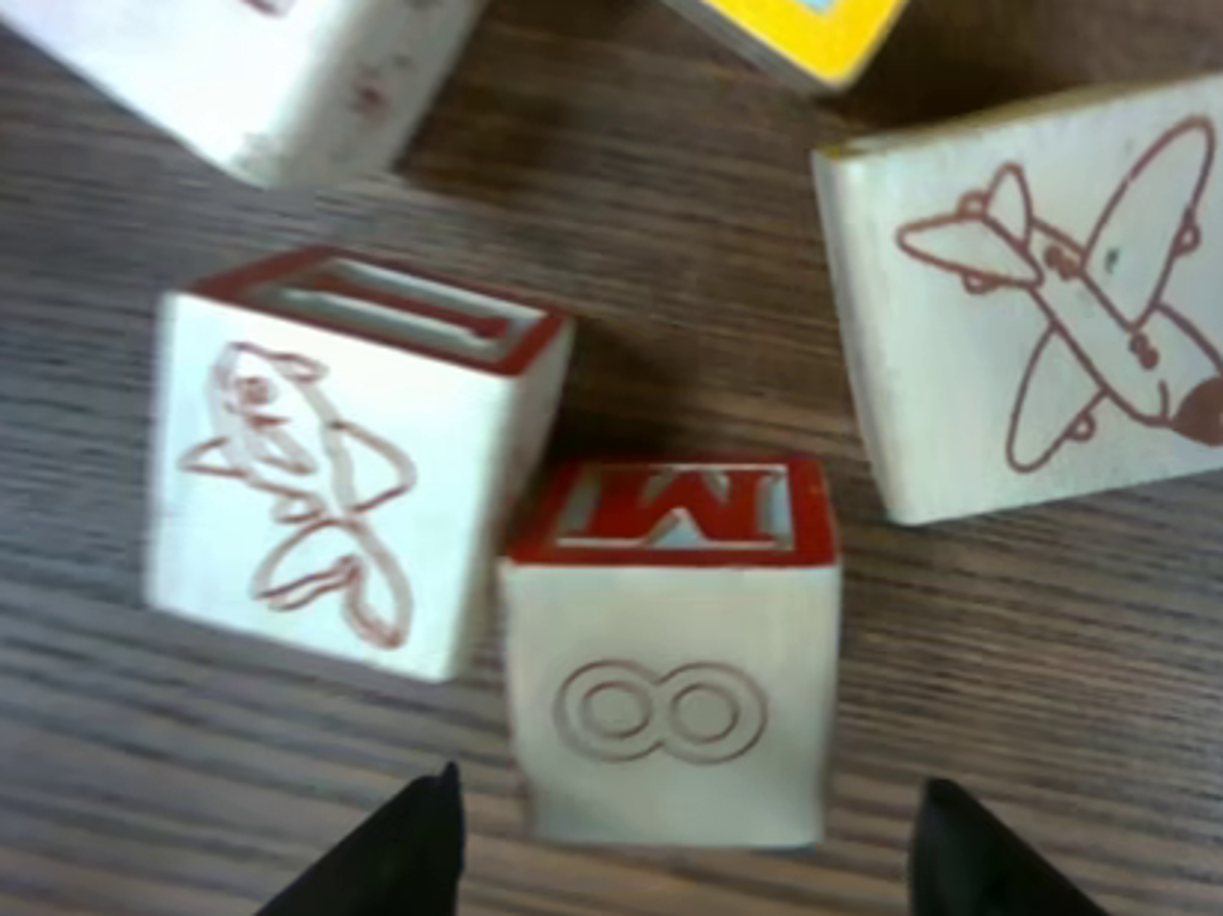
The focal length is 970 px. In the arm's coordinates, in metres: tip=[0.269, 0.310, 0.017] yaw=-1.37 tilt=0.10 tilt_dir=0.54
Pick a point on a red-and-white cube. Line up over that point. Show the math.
Red-and-white cube: at (673, 563)
Spot straight below the gripper: (684, 824)
Offset right in the image ≈ -0.001 m
Offset up in the image ≈ 0.029 m
Image right, in the arm's axes = (cos(yaw), sin(yaw)) = (cos(-1.37), sin(-1.37)) = (0.199, -0.980)
Image up, in the arm's axes = (-sin(yaw), cos(yaw)) = (0.980, 0.199)
Move = offset right × image right + offset up × image up = -0.001 × (0.199, -0.980) + 0.029 × (0.980, 0.199) = (0.028, 0.007) m
Target = tip + move = (0.269, 0.310) + (0.028, 0.007) = (0.297, 0.317) m
Distance to move = √(0.028² + 0.007²) = 0.029 m
Lined up already (within 0.02 m)? 0.029 ≥ 0.02, so no
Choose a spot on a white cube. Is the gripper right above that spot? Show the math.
White cube: at (361, 379)
Spot straight below the gripper: (684, 824)
Offset right in the image ≈ -0.027 m
Offset up in the image ≈ 0.045 m
Image right, in the arm's axes = (cos(yaw), sin(yaw)) = (cos(-1.37), sin(-1.37)) = (0.199, -0.980)
Image up, in the arm's axes = (-sin(yaw), cos(yaw)) = (0.980, 0.199)
Move = offset right × image right + offset up × image up = -0.027 × (0.199, -0.980) + 0.045 × (0.980, 0.199) = (0.039, 0.035) m
Target = tip + move = (0.269, 0.310) + (0.039, 0.035) = (0.308, 0.345) m
Distance to move = √(0.039² + 0.035²) = 0.052 m
Lined up (within 0.02 m)? 0.052 ≥ 0.02, so no
